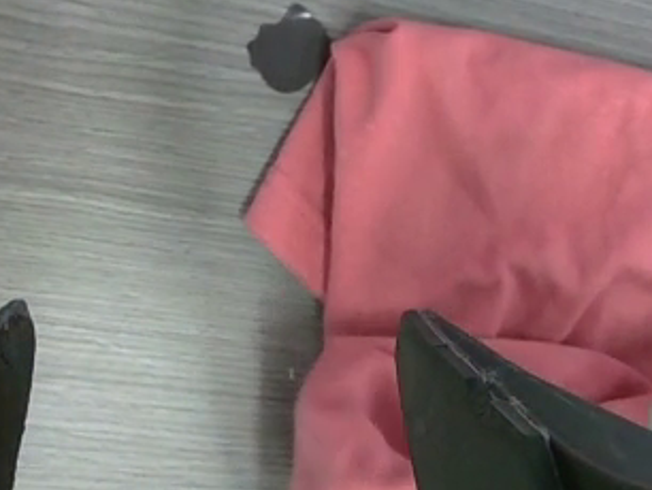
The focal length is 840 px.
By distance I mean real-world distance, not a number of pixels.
* **measured distance point (320,207) to point (122,107):** 7.4 centimeters.
* **point (111,461) distance from point (482,425):** 21.5 centimeters.
* **distance to point (122,107) minus distance to point (482,425):** 16.3 centimeters.
